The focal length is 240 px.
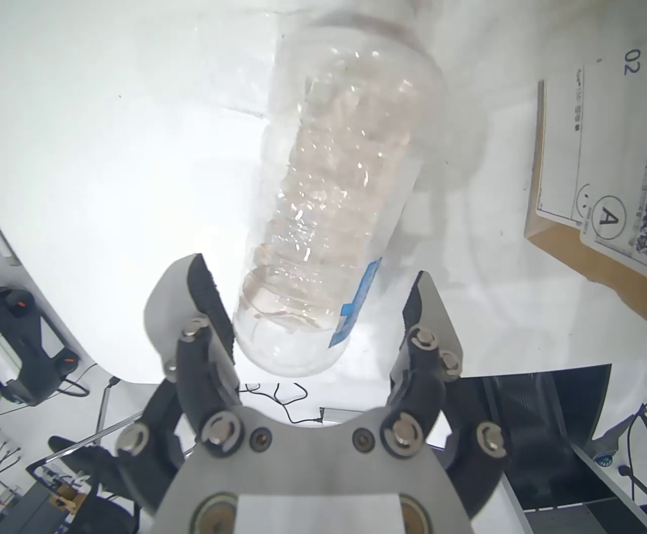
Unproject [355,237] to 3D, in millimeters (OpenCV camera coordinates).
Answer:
(14, -11, 87)

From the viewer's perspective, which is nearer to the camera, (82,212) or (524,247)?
(524,247)

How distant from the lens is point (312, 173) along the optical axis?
0.079 meters

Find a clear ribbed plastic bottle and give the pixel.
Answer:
(333, 216)

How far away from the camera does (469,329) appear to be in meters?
0.163

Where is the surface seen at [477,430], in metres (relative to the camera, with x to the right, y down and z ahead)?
(0.047, 0.046, 0.066)

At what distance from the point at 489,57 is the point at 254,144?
0.119 metres

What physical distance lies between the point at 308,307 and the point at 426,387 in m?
0.049

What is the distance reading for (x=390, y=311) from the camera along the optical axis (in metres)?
0.168

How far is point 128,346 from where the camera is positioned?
0.244m

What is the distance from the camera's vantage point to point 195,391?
0.229 ft

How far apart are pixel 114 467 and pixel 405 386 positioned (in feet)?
5.184

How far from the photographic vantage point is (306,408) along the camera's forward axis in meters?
1.200

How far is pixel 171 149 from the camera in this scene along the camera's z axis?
0.468 ft

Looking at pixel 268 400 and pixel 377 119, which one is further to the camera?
pixel 268 400

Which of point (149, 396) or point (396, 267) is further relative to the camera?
point (149, 396)

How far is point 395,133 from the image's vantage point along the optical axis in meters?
0.077

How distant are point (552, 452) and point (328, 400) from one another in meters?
0.834
